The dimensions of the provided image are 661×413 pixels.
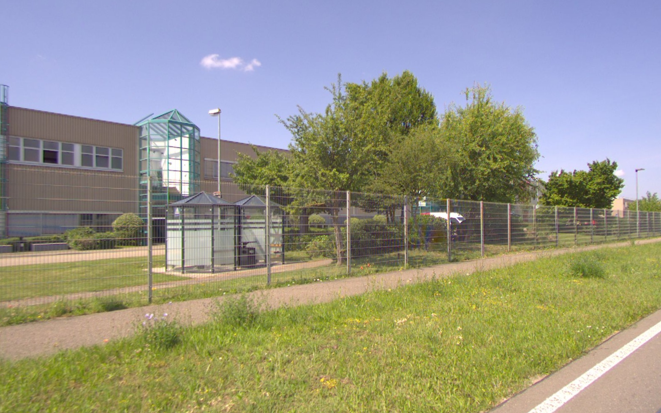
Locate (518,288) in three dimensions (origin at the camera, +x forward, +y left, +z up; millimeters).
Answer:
(8730, -3891, -1642)

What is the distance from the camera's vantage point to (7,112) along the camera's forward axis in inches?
1203

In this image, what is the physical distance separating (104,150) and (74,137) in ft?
7.82

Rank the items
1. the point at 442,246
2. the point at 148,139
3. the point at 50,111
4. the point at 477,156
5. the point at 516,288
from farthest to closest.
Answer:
the point at 148,139
the point at 50,111
the point at 477,156
the point at 442,246
the point at 516,288

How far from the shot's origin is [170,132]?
141ft

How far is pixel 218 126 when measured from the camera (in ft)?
78.4

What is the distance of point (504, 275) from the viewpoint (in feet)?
29.0

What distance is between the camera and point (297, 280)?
9437 mm

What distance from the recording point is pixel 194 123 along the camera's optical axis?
130 ft

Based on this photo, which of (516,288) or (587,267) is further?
(587,267)

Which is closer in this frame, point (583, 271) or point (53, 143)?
point (583, 271)

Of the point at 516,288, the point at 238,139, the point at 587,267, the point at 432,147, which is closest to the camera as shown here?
the point at 516,288

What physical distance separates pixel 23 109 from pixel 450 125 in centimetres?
3133

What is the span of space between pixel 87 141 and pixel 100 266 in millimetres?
23756

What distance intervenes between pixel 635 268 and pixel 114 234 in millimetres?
33369

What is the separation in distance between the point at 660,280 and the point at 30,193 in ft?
123

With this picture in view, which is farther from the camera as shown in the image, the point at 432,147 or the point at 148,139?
the point at 148,139

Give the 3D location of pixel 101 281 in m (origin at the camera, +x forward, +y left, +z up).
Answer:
(12.66, 6.98, -2.19)

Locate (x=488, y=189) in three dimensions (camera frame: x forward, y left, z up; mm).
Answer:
(20753, -7787, 796)

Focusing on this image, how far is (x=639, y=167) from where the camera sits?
31556 millimetres

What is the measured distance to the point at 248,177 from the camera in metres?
22.9

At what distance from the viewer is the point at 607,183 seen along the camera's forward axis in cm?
4564

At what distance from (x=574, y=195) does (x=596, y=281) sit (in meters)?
44.1
